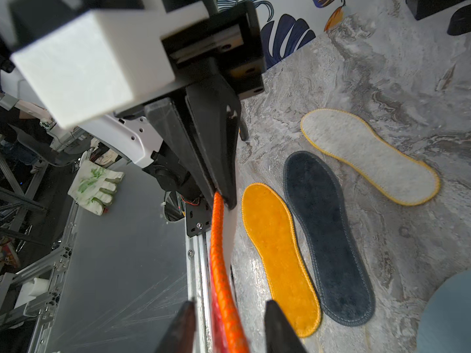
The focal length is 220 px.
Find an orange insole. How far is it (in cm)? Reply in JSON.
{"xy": [268, 222], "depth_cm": 36.9}
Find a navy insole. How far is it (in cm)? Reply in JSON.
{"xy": [314, 196], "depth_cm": 35.0}
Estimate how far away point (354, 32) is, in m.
0.481
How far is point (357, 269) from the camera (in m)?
0.280
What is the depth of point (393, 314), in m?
0.248
